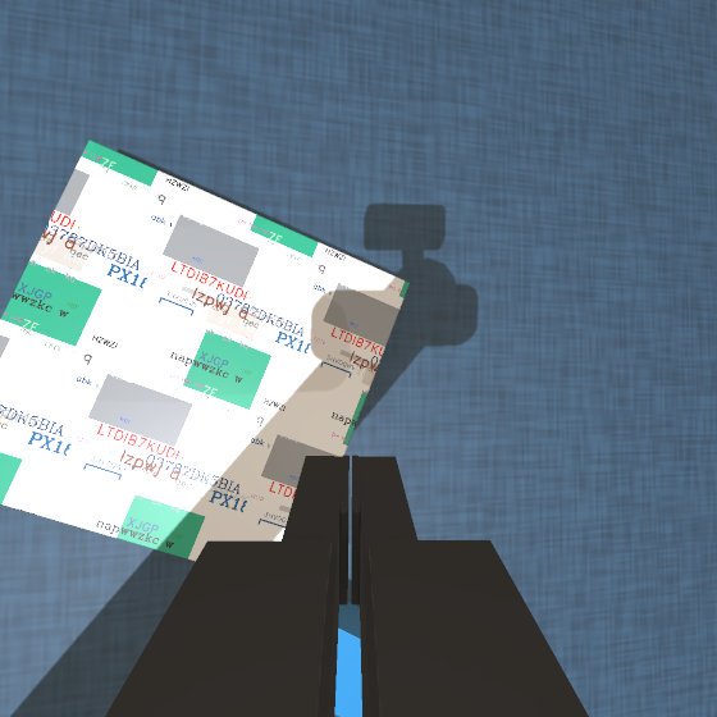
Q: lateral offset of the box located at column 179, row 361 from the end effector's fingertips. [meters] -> left: 0.101
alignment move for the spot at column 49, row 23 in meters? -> left: 0.192, up: 0.220
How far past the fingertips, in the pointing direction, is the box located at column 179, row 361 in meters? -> 0.128
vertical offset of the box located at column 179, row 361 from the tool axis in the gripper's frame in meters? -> up: 0.011
